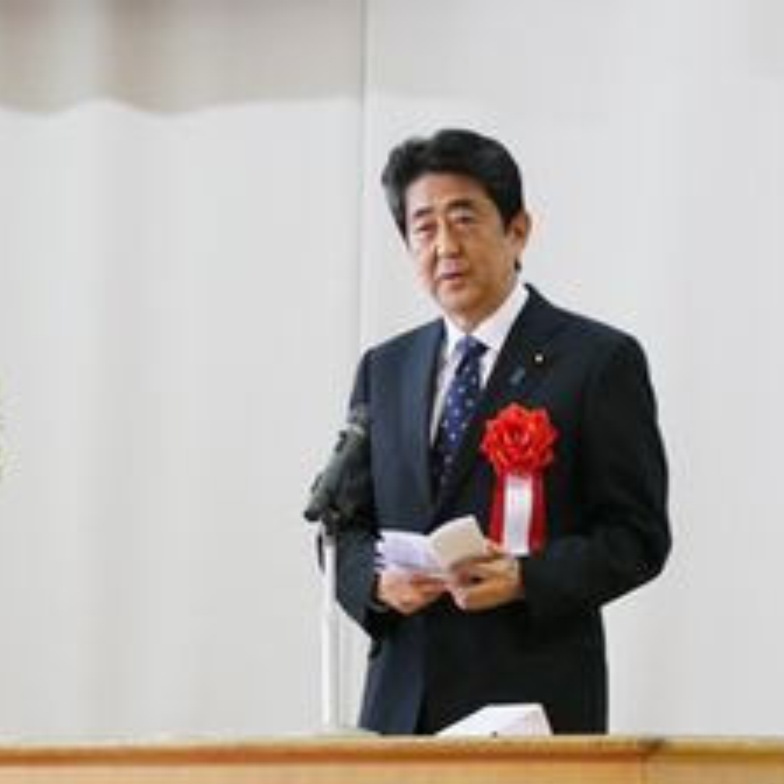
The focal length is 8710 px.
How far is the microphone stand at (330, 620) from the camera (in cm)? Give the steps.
Edge pixels: (331, 536), (330, 734)
True size ≈ 29.2 cm
Size in the image = sqrt((331 - 330)^2 + (734 - 536)^2) = 198 px
Distance from the camera = focal length * true size / size in the image = 8710 * 29.2 / 198 = 1284.5 cm
